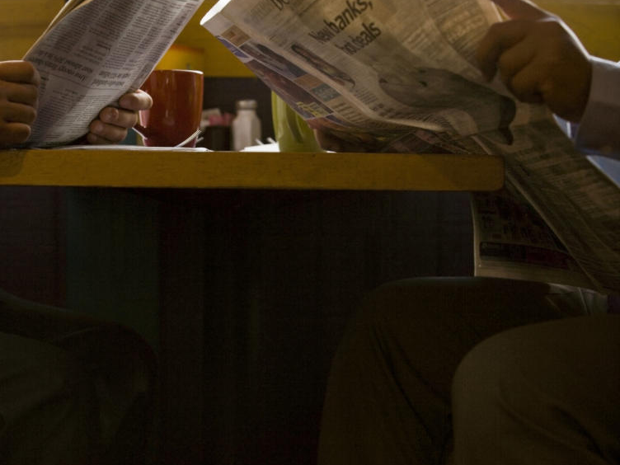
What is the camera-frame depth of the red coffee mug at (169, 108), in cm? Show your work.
Opposite edges: (169, 69), (169, 147)
Real span parallel to the image plane ≈ 9.3 cm
Span in pixels = 147 - 69 = 78 px
Focal length ≈ 2170 px
Distance from the camera = focal length × real span / span in pixels = 2170 × 9.3 / 78 = 258.7 cm
